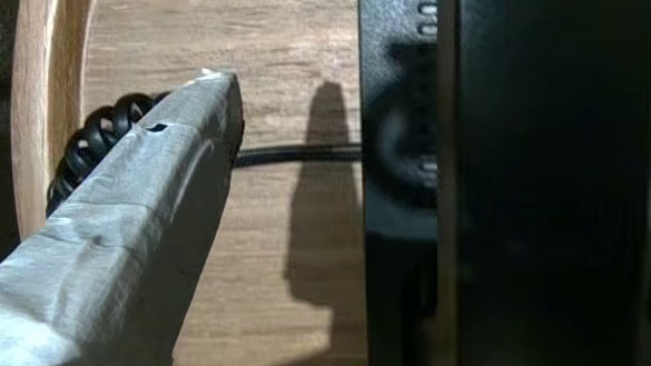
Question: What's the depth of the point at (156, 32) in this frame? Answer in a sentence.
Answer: The range from the camera to the point at (156, 32) is 205 mm.

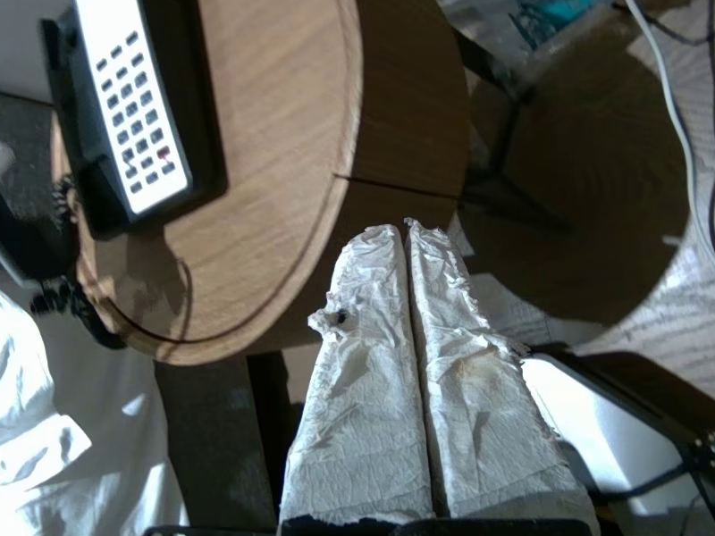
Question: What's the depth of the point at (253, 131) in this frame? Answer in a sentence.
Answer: The range from the camera to the point at (253, 131) is 422 mm.

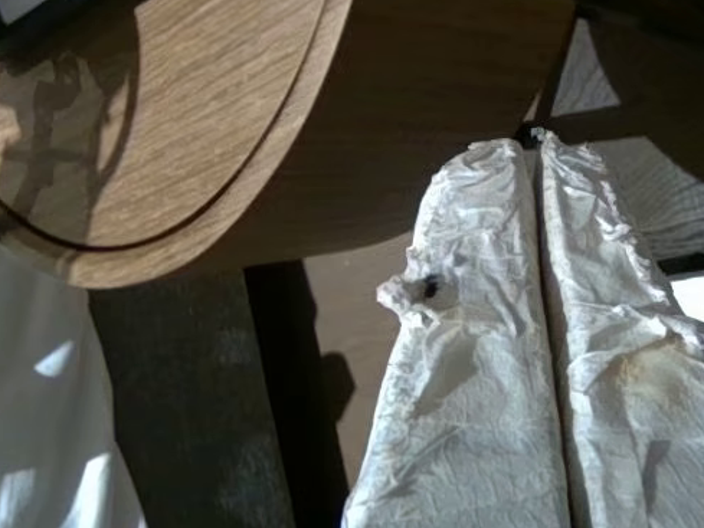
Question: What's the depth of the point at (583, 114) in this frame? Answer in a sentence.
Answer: The range from the camera to the point at (583, 114) is 971 mm.

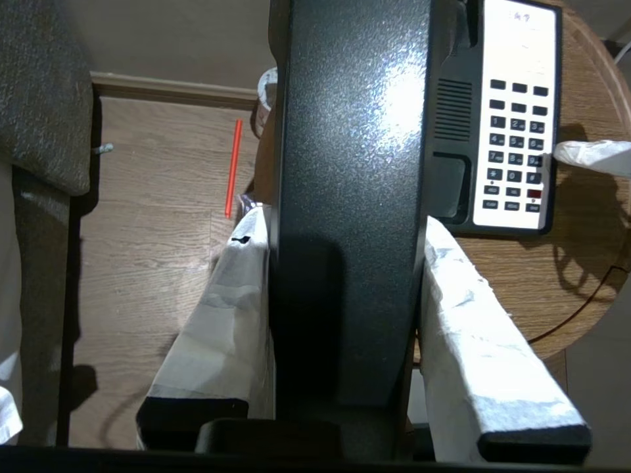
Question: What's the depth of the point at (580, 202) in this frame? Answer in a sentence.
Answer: The range from the camera to the point at (580, 202) is 442 mm.

